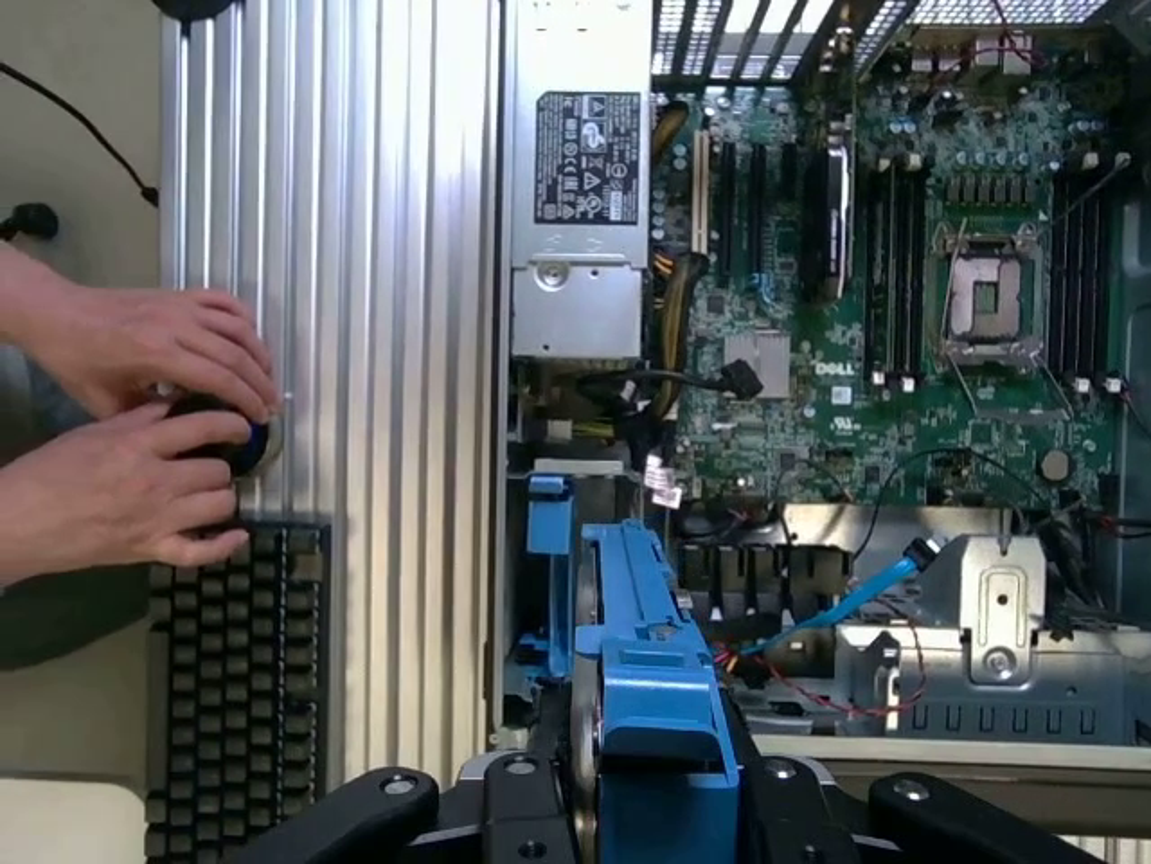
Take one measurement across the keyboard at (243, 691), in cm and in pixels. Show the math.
Real span: about 10.8 cm
Opposite edges: (167, 690), (321, 694)
Span in pixels = sqrt((321 - 167)^2 + (694 - 690)^2) = 154 px
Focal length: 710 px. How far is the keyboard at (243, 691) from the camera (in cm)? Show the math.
Depth = focal length * real span / span in pixels = 710 * 10.8 / 154 = 49.8 cm
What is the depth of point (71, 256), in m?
1.424
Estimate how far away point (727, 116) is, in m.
0.488
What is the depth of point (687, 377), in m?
0.401
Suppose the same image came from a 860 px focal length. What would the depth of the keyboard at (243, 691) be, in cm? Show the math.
Depth = focal length * real span / span in pixels = 860 * 10.8 / 154 = 60.3 cm
